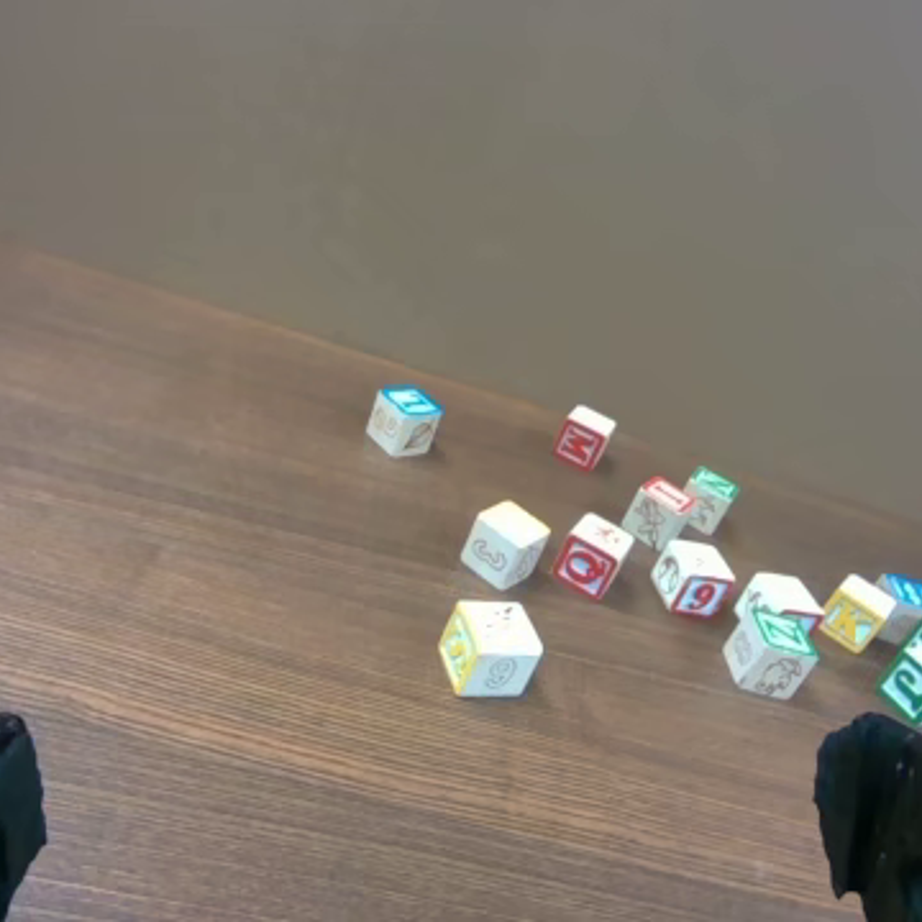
Input: Along the horizontal axis, is the end effector left of the cream cube located at 692,577?
Output: Yes.
Input: Is the end effector's horizontal position to the left of the green-faced cube located at 772,654?
Output: Yes.
